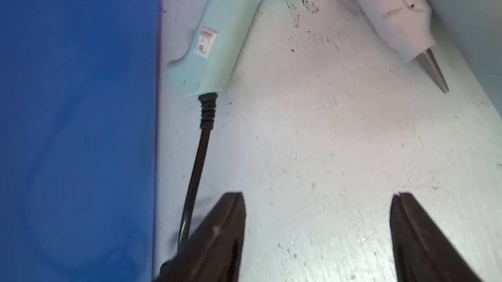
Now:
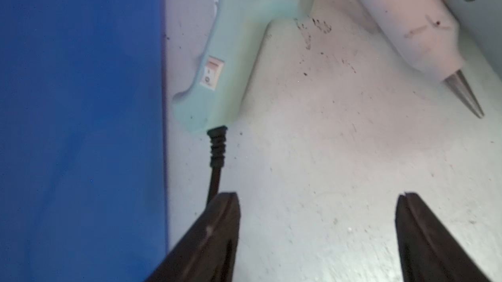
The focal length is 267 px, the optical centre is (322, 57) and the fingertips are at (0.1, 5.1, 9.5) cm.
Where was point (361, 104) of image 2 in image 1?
[342, 80]
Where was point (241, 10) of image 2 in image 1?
out of view
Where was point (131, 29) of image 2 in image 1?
out of view
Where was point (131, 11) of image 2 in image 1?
out of view
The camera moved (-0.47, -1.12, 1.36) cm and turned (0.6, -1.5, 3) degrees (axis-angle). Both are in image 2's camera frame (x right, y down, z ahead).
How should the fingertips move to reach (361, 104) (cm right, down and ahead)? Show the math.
Same point in image 1: (342, 80)
Lens distortion: small
Corrected for the turn = (342, 80) rotated by (-0.6, 1.5, -3) degrees = (350, 82)
Parallax in y = 82 − 104 = -22 px
Pixels from centre = 82 − 57 = 25 px
Depth = (focal length × move down − pixels from centre × move ahead) ÷ parallax = (267 × (-1.12) − 25 × 1.36) ÷ (-22) = (-299.04 − 34) ÷ (-22) = -333.04 ÷ (-22) = 15.1 cm
Right of the camera ≈ 2.2 cm
Down from the camera ≈ 2.5 cm
From the fingertips = (right, down, depth) − fingertips = (2.2, 2.5, 15.1) − (0.1, 5.1, 9.5) = (2.1, -2.6, 5.6) cm
Between the fingers? no
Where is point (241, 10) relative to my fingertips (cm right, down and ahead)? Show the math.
Same point in image 1: out of view, so can't triangulate
Depth by eye ≈ 15.0 cm
Right of the camera ≈ -4.6 cm
Down from the camera ≈ -2.4 cm
From the fingertips = (right, down, depth) − fingertips = (-4.6, -2.4, 15.0) − (0.1, 5.1, 9.5) = (-4.7, -7.5, 5.5) cm
Between the fingers? no
